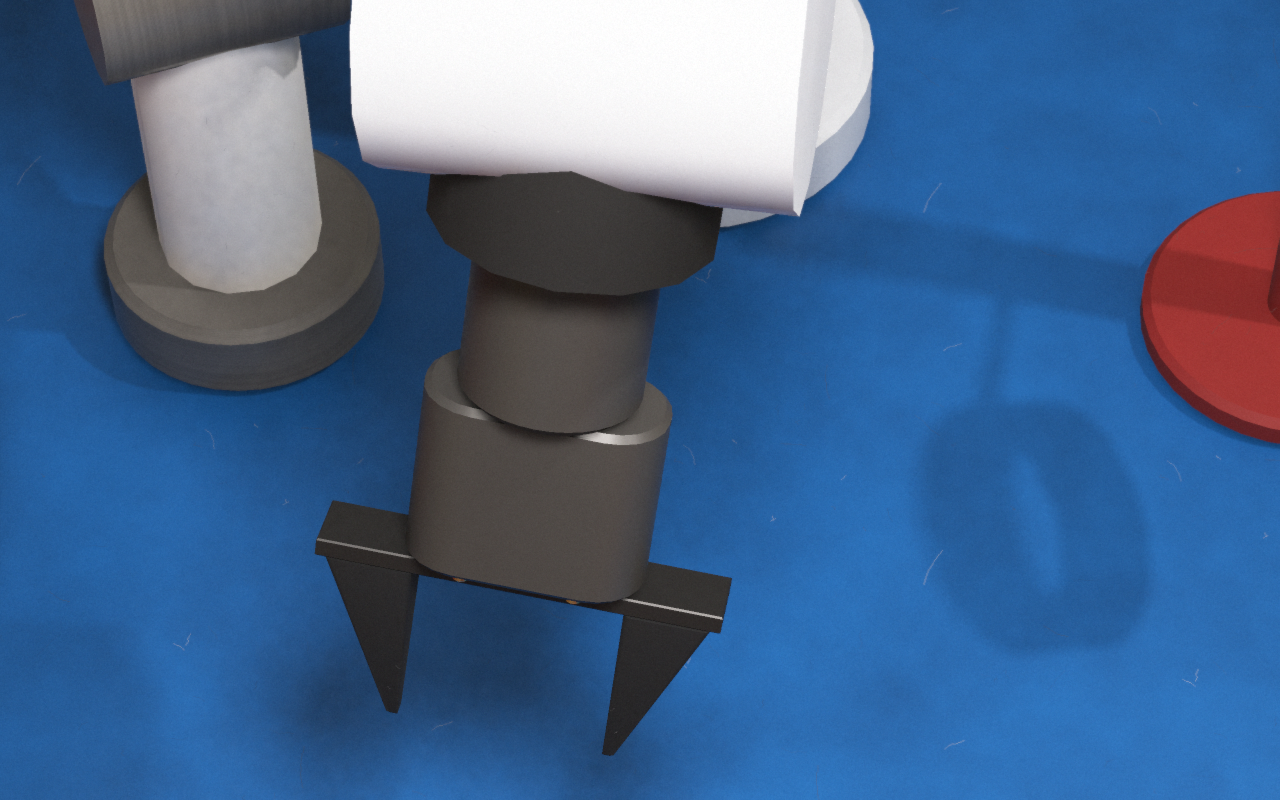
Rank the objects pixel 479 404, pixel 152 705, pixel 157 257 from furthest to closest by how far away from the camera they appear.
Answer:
pixel 157 257 → pixel 152 705 → pixel 479 404

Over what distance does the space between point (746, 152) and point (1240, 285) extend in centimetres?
47.2

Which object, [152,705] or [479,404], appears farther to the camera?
[152,705]

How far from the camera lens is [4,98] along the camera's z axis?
1426 millimetres

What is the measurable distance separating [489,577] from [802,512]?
28.1 centimetres

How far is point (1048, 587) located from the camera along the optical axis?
4.163 ft

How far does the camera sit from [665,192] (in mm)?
935

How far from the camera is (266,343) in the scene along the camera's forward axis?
1.305 metres

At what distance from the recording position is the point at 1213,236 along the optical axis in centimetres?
135.4

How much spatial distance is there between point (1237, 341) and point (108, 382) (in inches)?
16.78

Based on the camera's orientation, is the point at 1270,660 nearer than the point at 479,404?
No

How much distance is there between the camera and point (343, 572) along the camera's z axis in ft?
3.434

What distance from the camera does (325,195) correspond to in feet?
4.409

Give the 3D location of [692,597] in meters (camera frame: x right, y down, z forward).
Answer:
(0.016, 0.059, 1.042)

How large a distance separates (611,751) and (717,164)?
233 millimetres

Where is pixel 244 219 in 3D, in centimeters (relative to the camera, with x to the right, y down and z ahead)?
(-14.4, -6.6, 128.3)

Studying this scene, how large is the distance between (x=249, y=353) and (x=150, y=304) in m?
0.042

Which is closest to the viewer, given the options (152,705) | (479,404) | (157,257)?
(479,404)

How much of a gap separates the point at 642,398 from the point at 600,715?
0.250 meters

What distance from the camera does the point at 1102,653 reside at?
125.1 cm

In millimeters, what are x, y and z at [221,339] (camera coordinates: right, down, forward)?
(-155, -22, 1303)

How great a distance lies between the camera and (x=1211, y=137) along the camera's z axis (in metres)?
1.405

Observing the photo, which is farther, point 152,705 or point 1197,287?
point 1197,287
